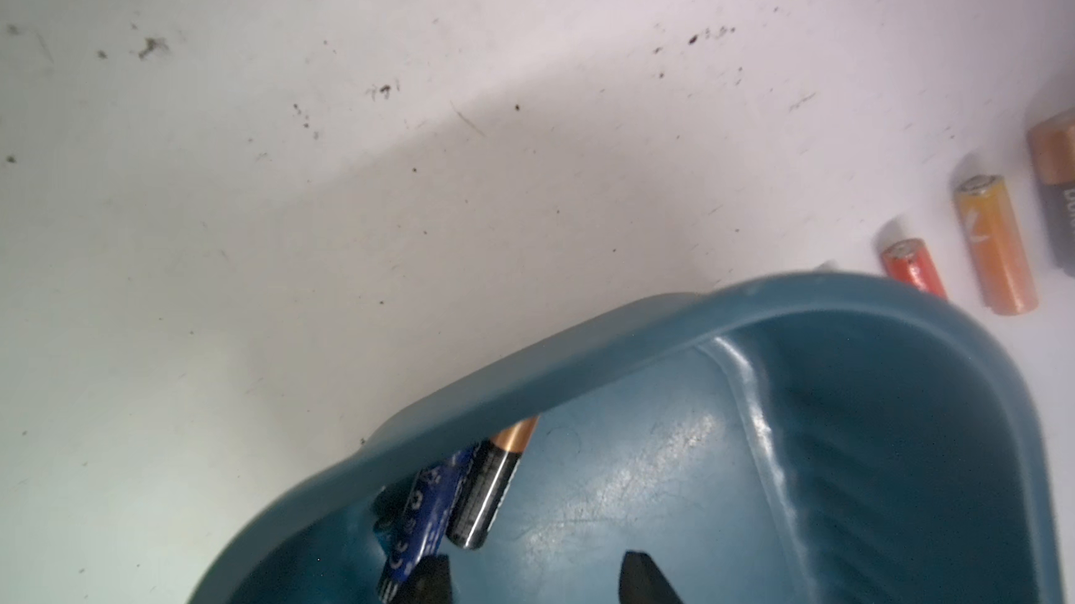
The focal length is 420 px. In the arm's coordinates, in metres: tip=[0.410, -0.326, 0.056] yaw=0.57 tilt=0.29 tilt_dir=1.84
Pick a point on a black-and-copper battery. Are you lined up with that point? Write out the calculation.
Black-and-copper battery: pixel (493, 480)
Spot straight below the gripper: (530, 477)
Offset right in the image ≈ -0.011 m
Offset up in the image ≈ 0.006 m
Image right, in the arm's axes = (cos(yaw), sin(yaw)) = (cos(0.57), sin(0.57)) = (0.842, 0.540)
Image up, in the arm's axes = (-sin(yaw), cos(yaw)) = (-0.540, 0.842)
Move = offset right · image right + offset up · image up = -0.011 · (0.842, 0.540) + 0.006 · (-0.540, 0.842) = (-0.013, -0.001) m
Target = tip + move = (0.410, -0.326) + (-0.013, -0.001) = (0.397, -0.327) m
Distance to move = √((-0.013)² + (-0.001)²) = 0.013 m
Lined up (within 0.02 m)? 0.013 < 0.02, so yes
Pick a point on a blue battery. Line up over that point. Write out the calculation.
Blue battery: pixel (420, 519)
Spot straight below the gripper: (530, 477)
Offset right in the image ≈ -0.032 m
Offset up in the image ≈ -0.003 m
Image right, in the arm's axes = (cos(yaw), sin(yaw)) = (cos(0.57), sin(0.57)) = (0.842, 0.540)
Image up, in the arm's axes = (-sin(yaw), cos(yaw)) = (-0.540, 0.842)
Move = offset right · image right + offset up · image up = -0.032 · (0.842, 0.540) + (-0.003) · (-0.540, 0.842) = (-0.025, -0.020) m
Target = tip + move = (0.410, -0.326) + (-0.025, -0.020) = (0.385, -0.346) m
Distance to move = √((-0.025)² + (-0.020)²) = 0.032 m
Lined up already (within 0.02 m)? 0.032 ≥ 0.02, so no
